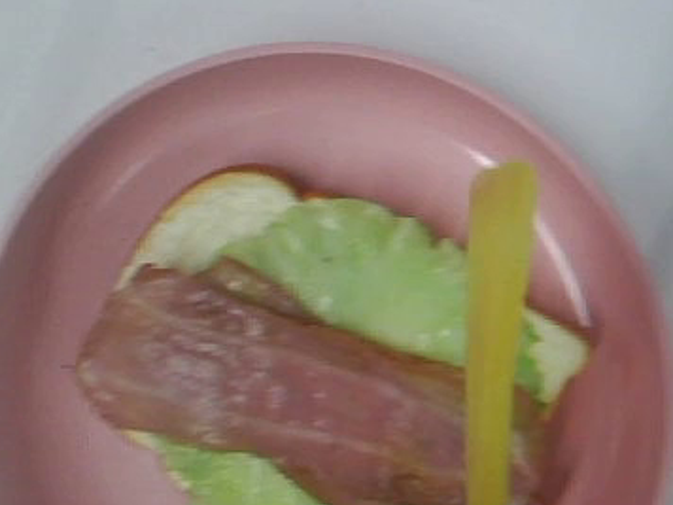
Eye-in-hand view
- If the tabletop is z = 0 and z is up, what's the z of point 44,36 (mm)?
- About 0 mm
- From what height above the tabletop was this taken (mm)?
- About 310 mm
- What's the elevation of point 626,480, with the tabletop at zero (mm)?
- About 20 mm
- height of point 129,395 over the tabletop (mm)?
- About 39 mm
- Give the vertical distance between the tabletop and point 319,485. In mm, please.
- About 35 mm
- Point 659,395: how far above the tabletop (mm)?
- About 29 mm
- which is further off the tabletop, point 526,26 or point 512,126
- Point 512,126
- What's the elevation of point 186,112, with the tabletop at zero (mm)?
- About 20 mm
